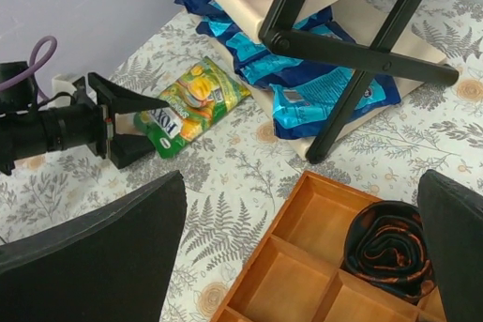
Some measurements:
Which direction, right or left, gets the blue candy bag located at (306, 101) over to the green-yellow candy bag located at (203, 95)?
Left.

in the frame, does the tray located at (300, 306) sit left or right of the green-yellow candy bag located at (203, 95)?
Right.

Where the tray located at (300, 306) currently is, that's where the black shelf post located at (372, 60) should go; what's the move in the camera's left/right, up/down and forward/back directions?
7.9 cm to the left, then 26.4 cm down, then 1.6 cm back.

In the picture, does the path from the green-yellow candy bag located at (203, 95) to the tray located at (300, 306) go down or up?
Down.

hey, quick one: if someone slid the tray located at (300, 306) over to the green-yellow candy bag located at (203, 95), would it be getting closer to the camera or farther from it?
Farther.

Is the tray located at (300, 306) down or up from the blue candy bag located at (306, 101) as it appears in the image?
Down.

